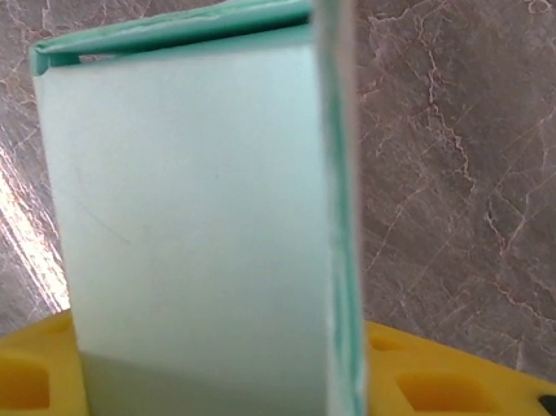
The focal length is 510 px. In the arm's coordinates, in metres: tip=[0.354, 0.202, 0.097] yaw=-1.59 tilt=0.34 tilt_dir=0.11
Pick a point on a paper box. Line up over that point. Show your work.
Paper box: pixel (193, 230)
Spot straight below the gripper: (239, 337)
Gap right in the picture: about -0.005 m
Gap up in the picture: about 0.027 m
Picture right, in the arm's axes = (cos(yaw), sin(yaw)) = (cos(-1.59), sin(-1.59)) = (-0.019, -1.000)
Picture up, in the arm's axes = (-sin(yaw), cos(yaw)) = (1.000, -0.019)
Move = gap right * picture right + gap up * picture up = -0.005 * (-0.019, -1.000) + 0.027 * (1.000, -0.019) = (0.027, 0.004) m
Goal = tip + move = (0.354, 0.202) + (0.027, 0.004) = (0.381, 0.206) m
Length of the move = sqrt(0.027^2 + 0.004^2) = 0.027 m
Lined up before moving (within 0.02 m)? 0.027 >= 0.02, so no
